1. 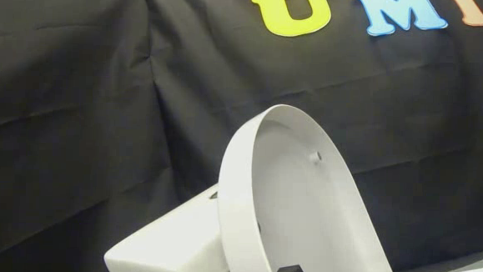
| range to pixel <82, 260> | 703 mm |
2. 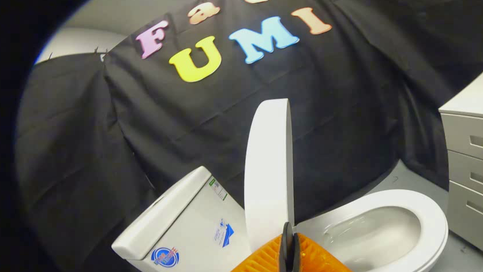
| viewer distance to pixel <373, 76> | 879 mm |
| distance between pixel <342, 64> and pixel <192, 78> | 914 mm |
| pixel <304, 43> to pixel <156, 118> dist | 1036 mm |
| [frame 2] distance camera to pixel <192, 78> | 1061 mm |
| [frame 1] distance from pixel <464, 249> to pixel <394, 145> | 696 mm |
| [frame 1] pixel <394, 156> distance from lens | 906 mm |
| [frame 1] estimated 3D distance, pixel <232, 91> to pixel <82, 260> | 901 mm |
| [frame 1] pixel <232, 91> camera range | 1049 mm |
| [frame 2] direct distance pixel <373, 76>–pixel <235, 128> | 924 mm |
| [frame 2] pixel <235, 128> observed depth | 1059 mm |
